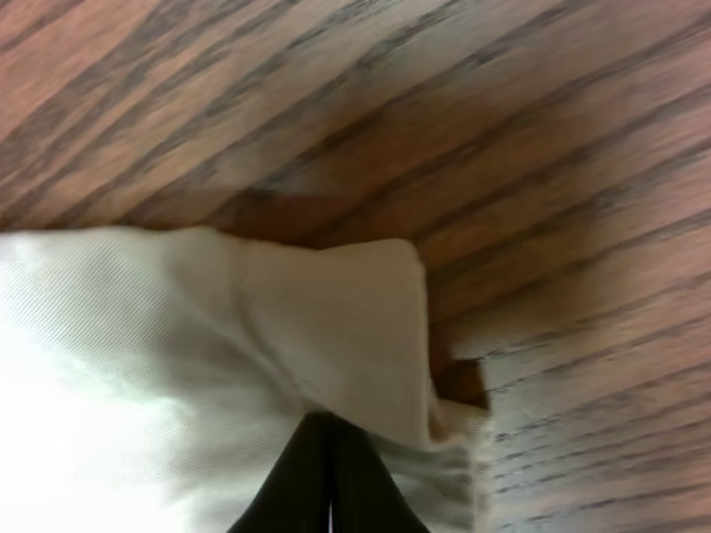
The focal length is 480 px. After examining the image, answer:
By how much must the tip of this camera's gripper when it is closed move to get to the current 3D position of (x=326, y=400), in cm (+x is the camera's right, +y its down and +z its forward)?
(0.0, -0.8, 0.1)

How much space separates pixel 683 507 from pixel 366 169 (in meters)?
0.093

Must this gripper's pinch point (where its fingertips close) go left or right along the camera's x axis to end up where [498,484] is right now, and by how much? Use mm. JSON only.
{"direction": "right", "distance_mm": 36}

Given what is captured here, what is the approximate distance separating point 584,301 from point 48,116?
10.7 cm

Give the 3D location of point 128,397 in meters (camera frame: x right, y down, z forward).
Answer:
(-0.050, 0.029, 0.102)

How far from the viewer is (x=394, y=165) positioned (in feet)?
0.282

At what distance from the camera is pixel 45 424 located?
0.355ft

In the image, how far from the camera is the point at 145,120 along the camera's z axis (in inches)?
3.45

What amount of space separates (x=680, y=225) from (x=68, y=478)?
142 mm

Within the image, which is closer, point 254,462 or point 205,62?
point 205,62

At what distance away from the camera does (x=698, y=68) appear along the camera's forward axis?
0.254 feet

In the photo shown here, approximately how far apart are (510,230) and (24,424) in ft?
0.383

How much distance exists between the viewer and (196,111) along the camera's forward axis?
0.086 m

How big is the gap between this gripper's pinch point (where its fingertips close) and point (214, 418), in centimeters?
2.6

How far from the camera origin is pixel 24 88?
0.289 feet

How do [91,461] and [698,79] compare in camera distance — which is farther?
[91,461]

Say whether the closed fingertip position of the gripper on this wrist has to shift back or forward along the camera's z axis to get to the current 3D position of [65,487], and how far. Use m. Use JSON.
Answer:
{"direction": "forward", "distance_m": 0.020}

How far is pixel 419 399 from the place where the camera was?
3.65 inches

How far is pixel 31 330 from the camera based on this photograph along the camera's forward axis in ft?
0.319

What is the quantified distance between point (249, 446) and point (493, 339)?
0.056 m

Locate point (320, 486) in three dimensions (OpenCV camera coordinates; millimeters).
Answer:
(-5, 30, 66)

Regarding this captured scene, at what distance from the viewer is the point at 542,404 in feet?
0.317

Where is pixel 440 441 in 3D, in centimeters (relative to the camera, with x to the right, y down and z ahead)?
(1.7, 3.5, 9.6)

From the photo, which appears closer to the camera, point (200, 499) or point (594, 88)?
point (594, 88)

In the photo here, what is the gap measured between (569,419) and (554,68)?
0.215ft
